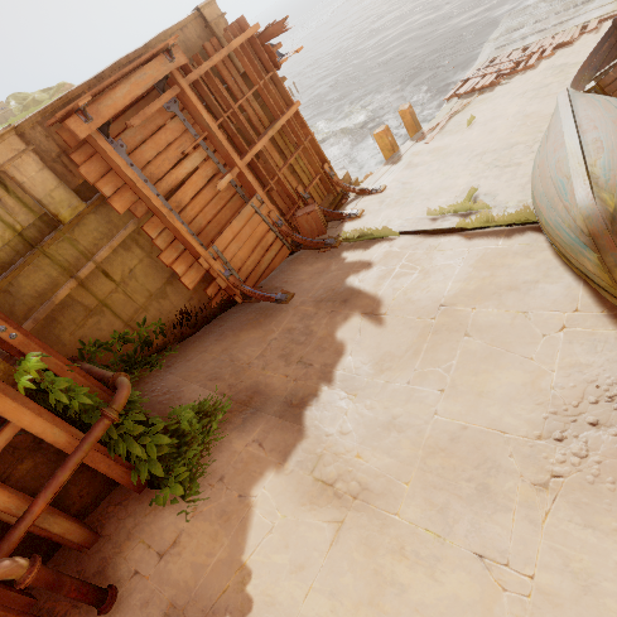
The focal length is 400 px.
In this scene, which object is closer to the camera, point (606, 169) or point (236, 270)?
point (606, 169)

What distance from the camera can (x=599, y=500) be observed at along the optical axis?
11.4 feet

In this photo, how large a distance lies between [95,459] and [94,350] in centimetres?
248

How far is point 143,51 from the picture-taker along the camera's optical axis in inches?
283

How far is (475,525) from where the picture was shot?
3799 millimetres

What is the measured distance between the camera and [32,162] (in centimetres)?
599

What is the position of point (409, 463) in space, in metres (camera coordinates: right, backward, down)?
(1.06, -4.42, 1.60)

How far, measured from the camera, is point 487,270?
19.3 feet

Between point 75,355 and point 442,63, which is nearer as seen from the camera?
point 75,355

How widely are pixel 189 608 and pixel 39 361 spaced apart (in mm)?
2958

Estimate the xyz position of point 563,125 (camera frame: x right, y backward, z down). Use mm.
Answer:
(3796, -5786, -2739)

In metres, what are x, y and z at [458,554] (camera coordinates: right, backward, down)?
(1.29, -3.70, 2.09)

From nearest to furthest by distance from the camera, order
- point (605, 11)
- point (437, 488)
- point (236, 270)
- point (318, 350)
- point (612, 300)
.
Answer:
point (437, 488), point (612, 300), point (318, 350), point (236, 270), point (605, 11)

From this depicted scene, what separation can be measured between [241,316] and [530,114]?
896 centimetres

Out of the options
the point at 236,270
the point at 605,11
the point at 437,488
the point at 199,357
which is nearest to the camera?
the point at 437,488

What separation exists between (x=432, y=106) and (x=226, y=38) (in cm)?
1481

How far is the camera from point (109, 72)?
677cm

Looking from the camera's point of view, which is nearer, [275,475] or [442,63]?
[275,475]

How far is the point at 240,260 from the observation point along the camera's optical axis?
8405 mm

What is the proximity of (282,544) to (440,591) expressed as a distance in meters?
1.56

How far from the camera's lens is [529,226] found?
6273mm

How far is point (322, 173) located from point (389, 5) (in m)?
53.7

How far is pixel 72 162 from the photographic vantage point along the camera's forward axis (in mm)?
6472
